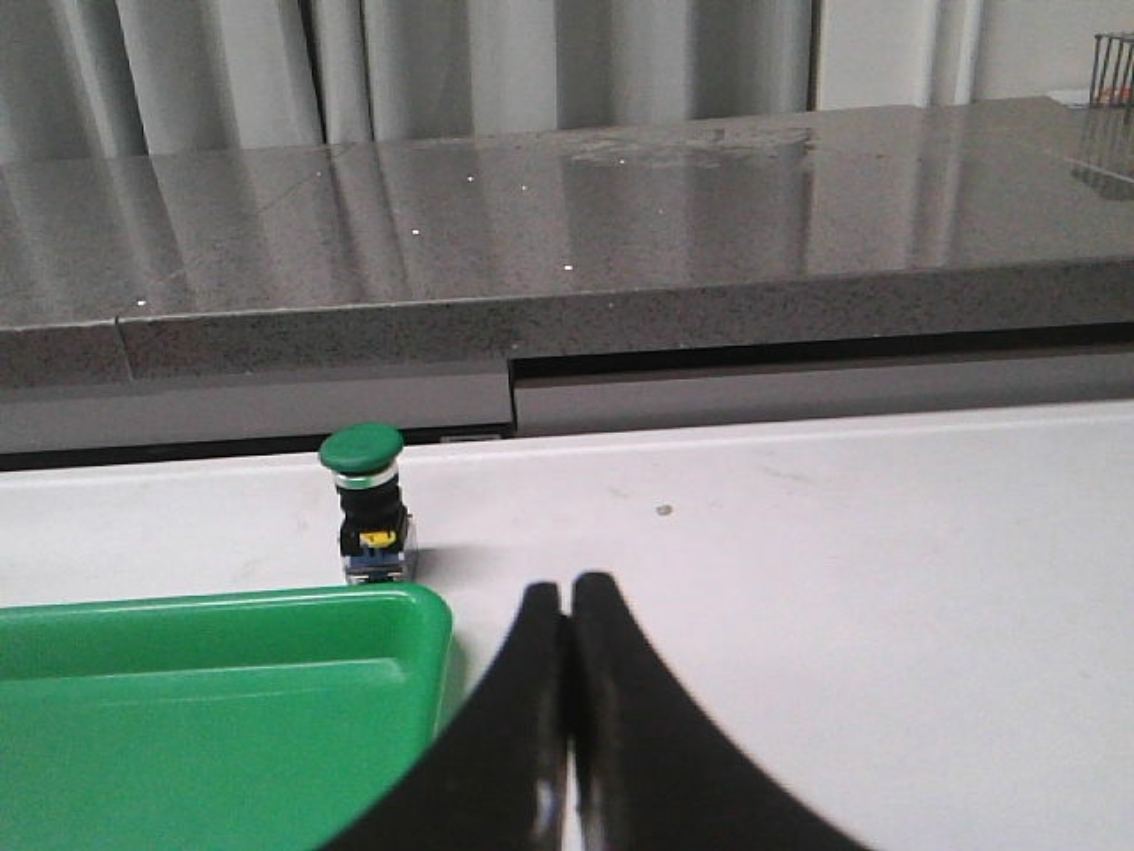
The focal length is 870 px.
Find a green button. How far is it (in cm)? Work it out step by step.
Location: (364, 447)
Endpoints: (323, 462), (402, 435)
Span in the image = √((402 − 323)² + (462 − 435)²) = 83 px
Real span ≈ 3.8 cm
Depth = focal length × real span ÷ span in the image = 870 × 3.8 ÷ 83 = 39.8 cm
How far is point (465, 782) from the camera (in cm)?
7.0
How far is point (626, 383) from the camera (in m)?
0.56
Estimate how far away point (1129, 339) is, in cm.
55.4
